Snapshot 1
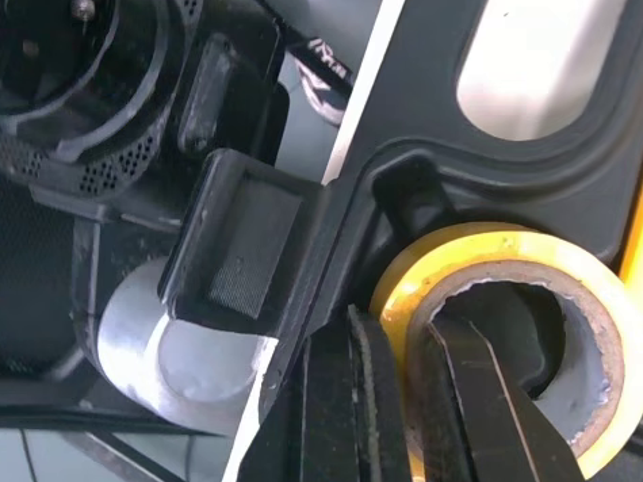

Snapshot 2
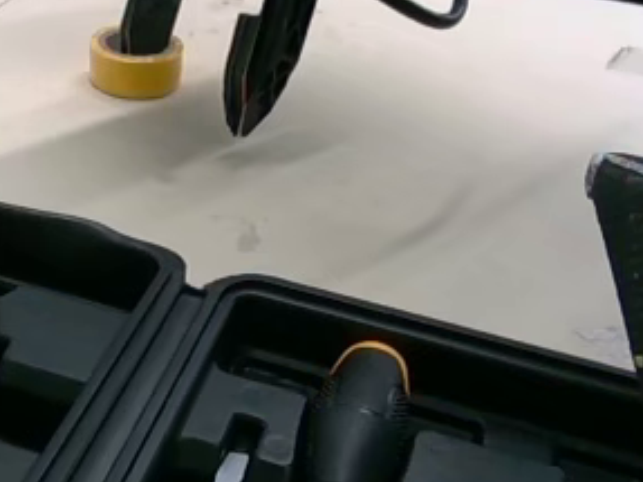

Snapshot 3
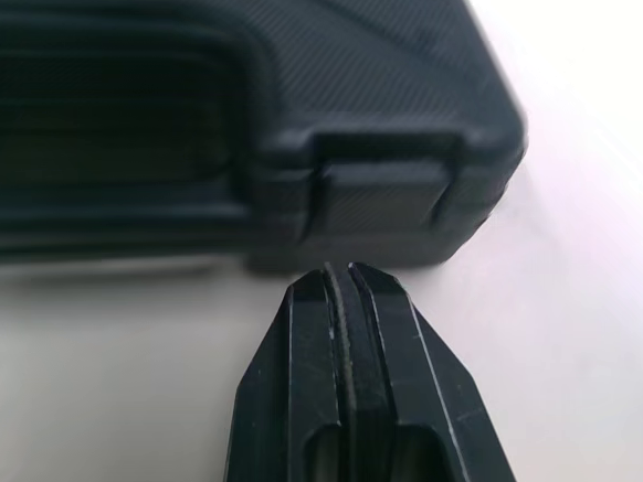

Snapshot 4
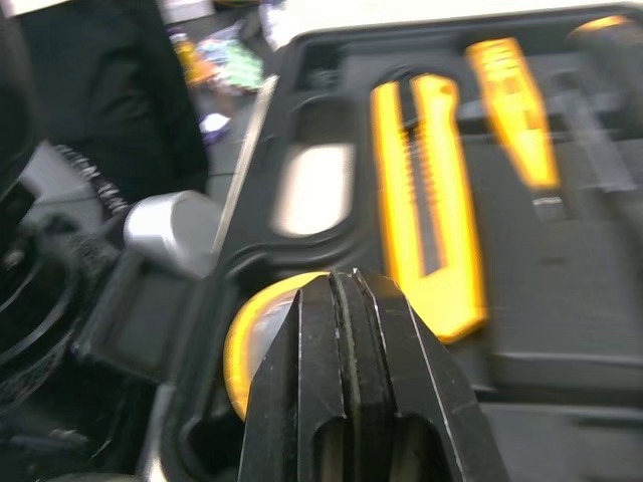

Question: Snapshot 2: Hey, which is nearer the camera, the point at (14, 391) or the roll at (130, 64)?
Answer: The point at (14, 391).

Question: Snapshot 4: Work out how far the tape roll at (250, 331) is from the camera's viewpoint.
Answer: 10.9 cm.

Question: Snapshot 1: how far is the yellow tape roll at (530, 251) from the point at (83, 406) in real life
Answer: 54.9 cm.

